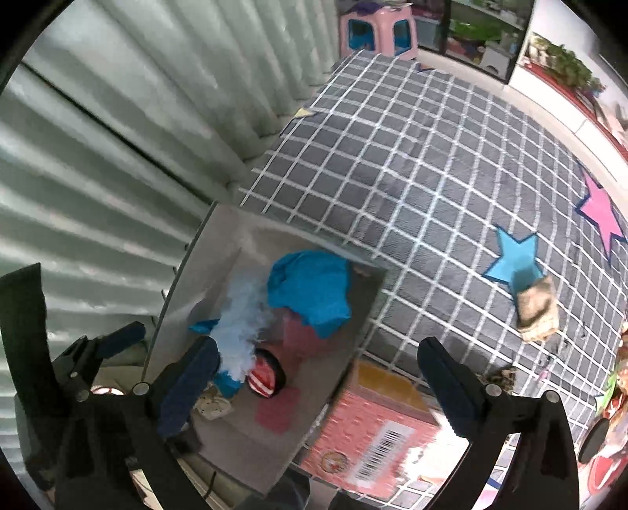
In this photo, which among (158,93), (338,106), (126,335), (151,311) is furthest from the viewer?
(151,311)

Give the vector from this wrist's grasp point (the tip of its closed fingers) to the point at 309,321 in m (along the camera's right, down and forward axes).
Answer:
(-0.007, 0.008, 0.069)

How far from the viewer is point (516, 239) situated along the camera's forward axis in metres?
0.26

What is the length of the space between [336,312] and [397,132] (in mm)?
307

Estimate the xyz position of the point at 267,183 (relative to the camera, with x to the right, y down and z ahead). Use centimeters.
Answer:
(-7.5, -13.2, 35.4)

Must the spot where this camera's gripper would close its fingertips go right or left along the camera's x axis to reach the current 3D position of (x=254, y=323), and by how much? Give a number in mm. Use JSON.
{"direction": "left", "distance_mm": 65}

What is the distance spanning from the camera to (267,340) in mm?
266

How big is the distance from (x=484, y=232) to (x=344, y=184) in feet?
0.70

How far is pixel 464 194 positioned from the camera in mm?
291

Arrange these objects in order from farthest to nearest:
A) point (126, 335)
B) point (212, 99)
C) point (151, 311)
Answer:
point (151, 311) > point (212, 99) > point (126, 335)

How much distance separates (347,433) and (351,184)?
30.0cm

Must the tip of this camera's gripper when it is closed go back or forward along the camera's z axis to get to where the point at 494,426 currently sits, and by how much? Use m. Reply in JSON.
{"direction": "back", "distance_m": 0.082}

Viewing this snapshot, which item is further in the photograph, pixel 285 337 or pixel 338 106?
pixel 338 106

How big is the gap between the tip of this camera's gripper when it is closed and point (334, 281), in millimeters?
83

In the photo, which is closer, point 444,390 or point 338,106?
point 444,390

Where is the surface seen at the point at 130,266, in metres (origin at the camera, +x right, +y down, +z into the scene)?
(-0.693, -0.004, 0.709)

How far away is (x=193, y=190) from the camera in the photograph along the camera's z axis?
32.04 inches

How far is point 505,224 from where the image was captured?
27.0 centimetres

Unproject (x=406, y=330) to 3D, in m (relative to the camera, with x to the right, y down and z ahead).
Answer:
(0.111, 0.077, 0.278)

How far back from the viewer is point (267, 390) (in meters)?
0.24

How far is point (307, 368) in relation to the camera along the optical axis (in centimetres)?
28.5

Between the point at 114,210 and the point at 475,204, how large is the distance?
3.019 ft

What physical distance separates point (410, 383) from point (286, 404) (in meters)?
0.16

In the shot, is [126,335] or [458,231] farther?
[458,231]

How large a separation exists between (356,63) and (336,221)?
380 millimetres

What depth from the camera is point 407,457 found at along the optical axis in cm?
12.2

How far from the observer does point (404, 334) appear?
277mm
